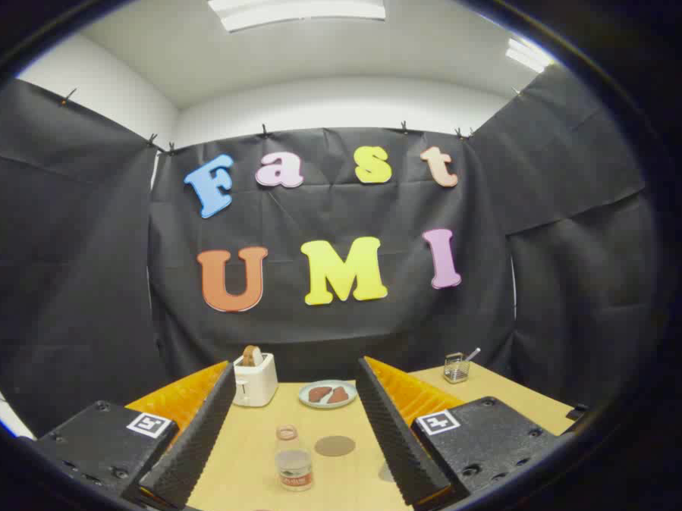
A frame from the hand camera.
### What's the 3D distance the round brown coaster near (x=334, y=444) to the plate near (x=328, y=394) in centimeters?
Approx. 28 centimeters.

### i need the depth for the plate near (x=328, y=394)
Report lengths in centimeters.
Approx. 70 centimeters.

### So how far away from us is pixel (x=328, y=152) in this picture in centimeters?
Approx. 124 centimeters.

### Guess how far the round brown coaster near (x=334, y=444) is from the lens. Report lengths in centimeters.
Approx. 43 centimeters.

